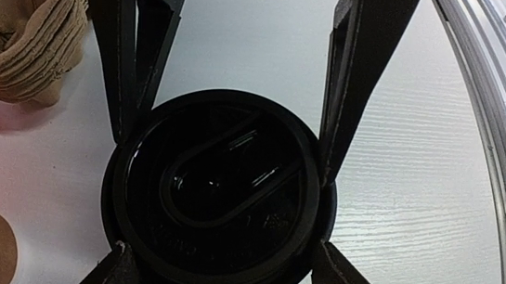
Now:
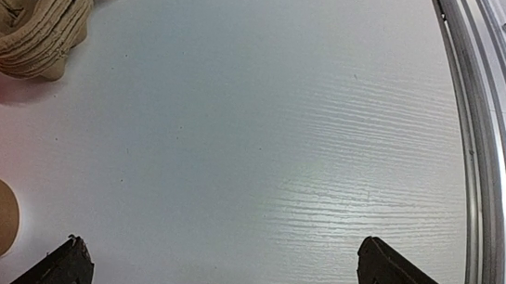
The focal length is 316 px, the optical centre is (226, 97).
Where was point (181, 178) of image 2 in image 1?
hidden
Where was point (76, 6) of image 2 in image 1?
[70, 23]
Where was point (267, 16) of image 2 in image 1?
[269, 27]
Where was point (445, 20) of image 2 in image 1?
[446, 20]
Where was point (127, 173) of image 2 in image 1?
hidden
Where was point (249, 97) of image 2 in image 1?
hidden
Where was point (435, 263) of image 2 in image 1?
[470, 265]
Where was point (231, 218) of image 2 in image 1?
hidden
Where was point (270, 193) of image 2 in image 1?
hidden
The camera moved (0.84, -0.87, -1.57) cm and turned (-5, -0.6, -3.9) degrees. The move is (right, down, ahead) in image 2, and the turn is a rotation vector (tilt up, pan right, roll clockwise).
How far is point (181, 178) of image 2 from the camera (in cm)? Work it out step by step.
Same point in image 1: hidden, so can't triangulate
Estimated depth ≈ 22.0 cm
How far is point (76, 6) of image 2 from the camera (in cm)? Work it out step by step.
Same point in image 1: (70, 23)
Lens distortion: too large to triangulate
Estimated depth ≈ 21.8 cm
